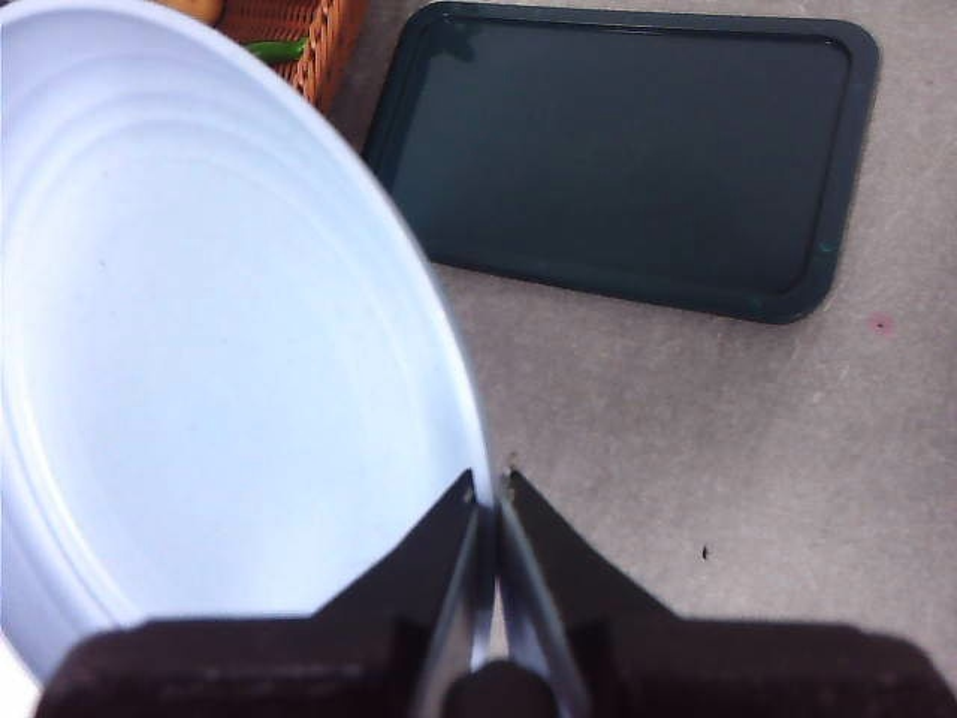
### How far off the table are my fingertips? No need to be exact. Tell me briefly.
The fingertips are 21 centimeters off the table.

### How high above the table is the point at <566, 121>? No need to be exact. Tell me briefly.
The point at <566, 121> is 0 centimeters above the table.

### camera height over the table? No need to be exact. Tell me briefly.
The lens's height over the table is 34 centimeters.

